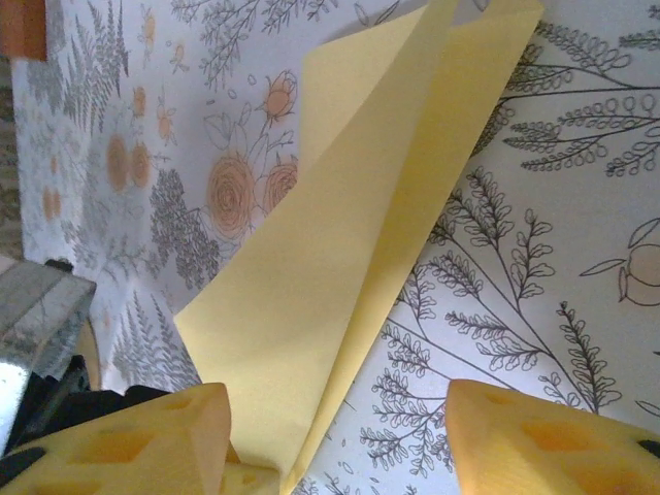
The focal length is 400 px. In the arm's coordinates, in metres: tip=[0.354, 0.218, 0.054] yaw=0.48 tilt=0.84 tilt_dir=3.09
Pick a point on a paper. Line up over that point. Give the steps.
Paper: at (322, 270)
Spot straight below the gripper: (431, 356)
Offset right in the image ≈ -0.023 m
Offset up in the image ≈ 0.027 m
Image right, in the arm's axes = (cos(yaw), sin(yaw)) = (cos(0.48), sin(0.48)) = (0.887, 0.462)
Image up, in the arm's axes = (-sin(yaw), cos(yaw)) = (-0.462, 0.887)
Move = offset right × image right + offset up × image up = -0.023 × (0.887, 0.462) + 0.027 × (-0.462, 0.887) = (-0.033, 0.013) m
Goal = tip + move = (0.354, 0.218) + (-0.033, 0.013) = (0.321, 0.231) m
Distance to move = √((-0.033)² + 0.013²) = 0.035 m
Lined up before moving (within 0.02 m)? 0.035 ≥ 0.02, so no
